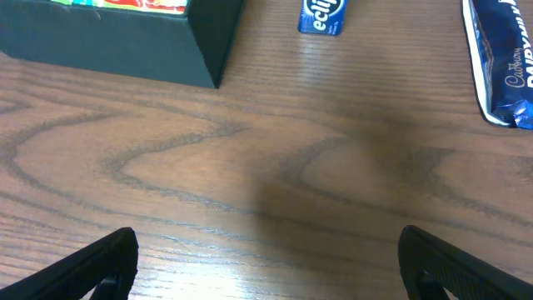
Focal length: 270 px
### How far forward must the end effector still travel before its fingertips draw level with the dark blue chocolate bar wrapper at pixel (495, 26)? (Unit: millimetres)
164 millimetres

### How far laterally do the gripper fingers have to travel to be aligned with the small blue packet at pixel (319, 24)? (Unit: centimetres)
4.7 centimetres right

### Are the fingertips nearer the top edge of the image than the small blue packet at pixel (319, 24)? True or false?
False

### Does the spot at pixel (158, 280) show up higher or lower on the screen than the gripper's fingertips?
Lower

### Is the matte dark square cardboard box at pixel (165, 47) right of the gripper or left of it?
Left

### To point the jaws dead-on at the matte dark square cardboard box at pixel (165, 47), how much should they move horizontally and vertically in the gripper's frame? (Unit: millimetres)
70 millimetres left / 58 millimetres up

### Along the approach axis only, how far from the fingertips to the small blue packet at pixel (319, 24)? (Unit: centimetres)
18.5 centimetres

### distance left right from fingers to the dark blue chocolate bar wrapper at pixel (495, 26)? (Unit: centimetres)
18.3 centimetres right

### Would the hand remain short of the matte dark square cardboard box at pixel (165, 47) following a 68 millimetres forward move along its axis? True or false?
True

